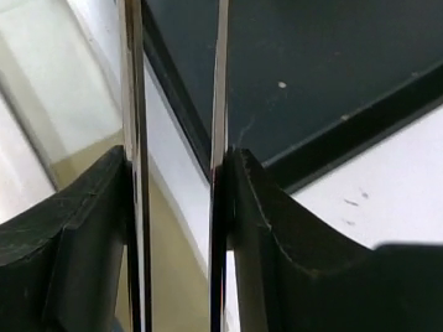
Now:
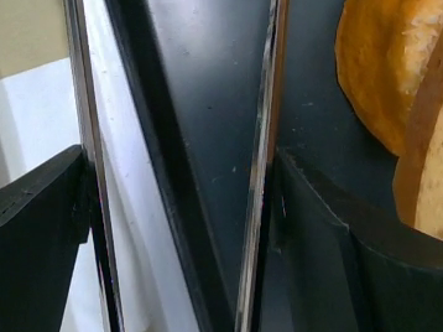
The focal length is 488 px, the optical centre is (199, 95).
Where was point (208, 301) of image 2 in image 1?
[174, 90]
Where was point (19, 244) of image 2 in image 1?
on the gripper
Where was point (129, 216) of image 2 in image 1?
[88, 32]
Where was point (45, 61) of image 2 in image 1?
out of view
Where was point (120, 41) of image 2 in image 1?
out of view
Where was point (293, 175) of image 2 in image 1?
on the gripper
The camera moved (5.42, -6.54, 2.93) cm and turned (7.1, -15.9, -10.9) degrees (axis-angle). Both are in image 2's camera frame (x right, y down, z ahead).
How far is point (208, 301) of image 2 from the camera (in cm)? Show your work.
Match in image 1: (174, 90)
Lens distortion: small
With the camera's turn undone = (174, 90) rotated by (-7.1, 15.9, 10.9) degrees = (307, 160)
Disparity in y = 160 - 301 = -141 px
Pixels from centre = 160 - 95 = 65 px
Depth = (focal length * move down - pixels from centre * move ahead) / disparity = (488 * (-6.54) - 65 * 2.93) / (-141) = (-3191.52 - 190.45) / (-141) = -3381.97 / (-141) = 24.0 cm
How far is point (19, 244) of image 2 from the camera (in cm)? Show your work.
Match in image 1: it moves with the camera, so can't triangulate
Estimated depth ~ 9.3 cm
